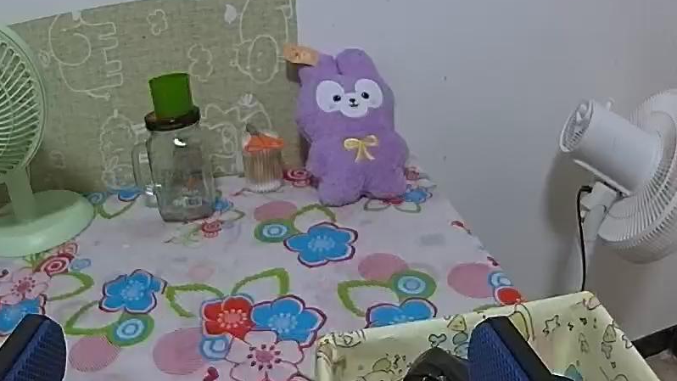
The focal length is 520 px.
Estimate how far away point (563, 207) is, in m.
0.888
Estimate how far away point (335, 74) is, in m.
0.718
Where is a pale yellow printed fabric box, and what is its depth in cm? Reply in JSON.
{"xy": [573, 335], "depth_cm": 30.9}
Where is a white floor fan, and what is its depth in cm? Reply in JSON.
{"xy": [653, 163], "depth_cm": 63.7}
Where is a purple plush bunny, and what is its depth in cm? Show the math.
Pixel: (356, 155)
Edge pixels: (307, 137), (393, 118)
Apparent size = √((393 − 307)² + (137 − 118)²) = 88 px
Actual size ≈ 11.9 cm
Depth = focal length × actual size / apparent size = 520 × 11.9 / 88 = 70.3 cm
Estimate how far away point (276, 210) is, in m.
0.684
